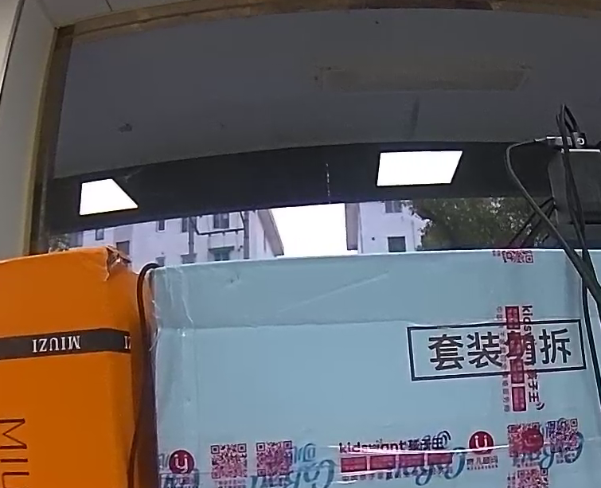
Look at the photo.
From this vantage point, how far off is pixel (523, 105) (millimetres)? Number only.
3432
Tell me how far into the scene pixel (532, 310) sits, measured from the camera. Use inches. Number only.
16
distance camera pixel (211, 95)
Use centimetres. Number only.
327
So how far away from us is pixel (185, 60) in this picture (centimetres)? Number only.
291
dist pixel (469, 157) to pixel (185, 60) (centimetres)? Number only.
206
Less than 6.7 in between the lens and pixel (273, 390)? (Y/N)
N
